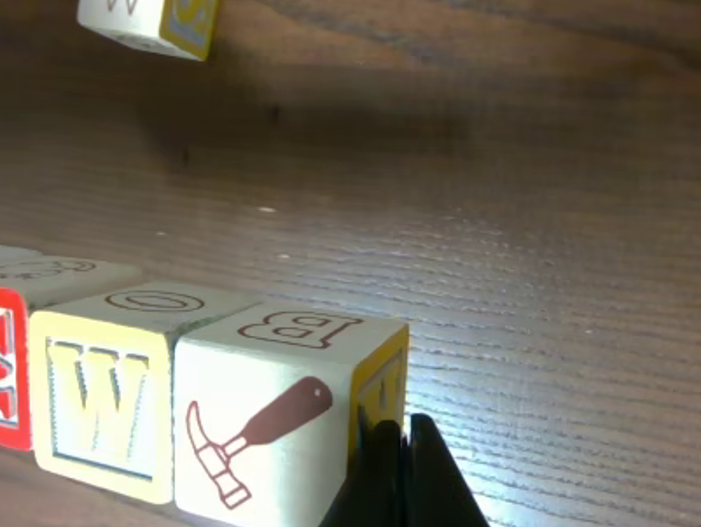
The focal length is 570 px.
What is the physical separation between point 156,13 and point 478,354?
0.149 meters

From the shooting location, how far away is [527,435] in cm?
18.7

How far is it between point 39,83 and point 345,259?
14.1 cm

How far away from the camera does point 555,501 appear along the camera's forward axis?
18.6cm

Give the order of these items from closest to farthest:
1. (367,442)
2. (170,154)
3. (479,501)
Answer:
1. (367,442)
2. (479,501)
3. (170,154)

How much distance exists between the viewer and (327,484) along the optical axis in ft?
0.271

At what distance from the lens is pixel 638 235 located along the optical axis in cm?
17.2

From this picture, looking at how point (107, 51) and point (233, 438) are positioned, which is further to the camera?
point (107, 51)

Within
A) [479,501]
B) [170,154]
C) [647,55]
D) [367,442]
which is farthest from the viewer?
[170,154]

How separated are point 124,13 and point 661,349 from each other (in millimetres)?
199

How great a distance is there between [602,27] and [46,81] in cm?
20.4

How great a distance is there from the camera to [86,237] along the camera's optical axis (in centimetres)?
22.7

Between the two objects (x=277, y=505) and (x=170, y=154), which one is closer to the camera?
(x=277, y=505)

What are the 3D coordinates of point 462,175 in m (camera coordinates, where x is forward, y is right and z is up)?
(0.186, 0.037, 0.029)

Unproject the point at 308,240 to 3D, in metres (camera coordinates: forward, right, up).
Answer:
(0.202, -0.014, 0.008)

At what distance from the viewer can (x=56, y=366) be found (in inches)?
3.74

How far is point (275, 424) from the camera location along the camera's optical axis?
8.4 cm

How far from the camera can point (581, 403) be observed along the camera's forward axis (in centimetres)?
18.1

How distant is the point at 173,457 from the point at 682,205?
159 millimetres

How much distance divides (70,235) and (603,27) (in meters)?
0.207

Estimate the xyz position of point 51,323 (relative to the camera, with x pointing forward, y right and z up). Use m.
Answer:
(0.095, -0.048, -0.010)

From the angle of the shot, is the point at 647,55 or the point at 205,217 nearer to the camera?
the point at 647,55

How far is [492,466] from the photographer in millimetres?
191
